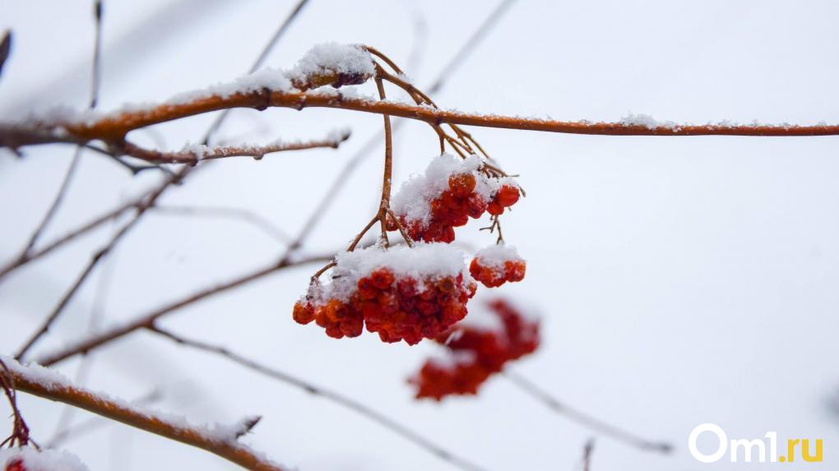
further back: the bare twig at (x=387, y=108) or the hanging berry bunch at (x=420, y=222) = The hanging berry bunch
